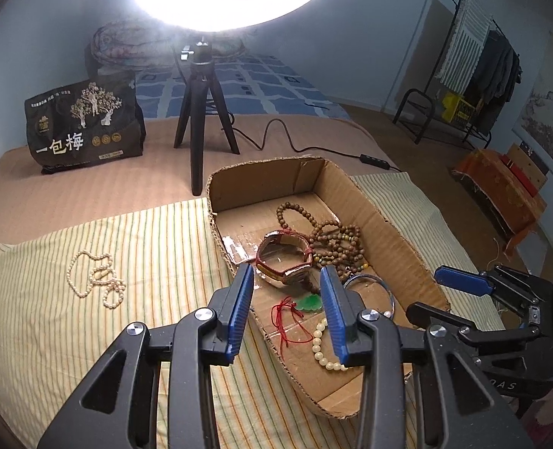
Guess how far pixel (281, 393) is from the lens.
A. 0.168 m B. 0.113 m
A
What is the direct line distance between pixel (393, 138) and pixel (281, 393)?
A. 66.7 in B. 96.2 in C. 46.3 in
A
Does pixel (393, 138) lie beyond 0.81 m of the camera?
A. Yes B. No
A
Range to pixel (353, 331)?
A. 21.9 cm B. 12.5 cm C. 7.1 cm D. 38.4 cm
C
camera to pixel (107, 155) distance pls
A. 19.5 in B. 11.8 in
B
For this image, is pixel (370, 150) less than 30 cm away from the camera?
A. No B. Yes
A
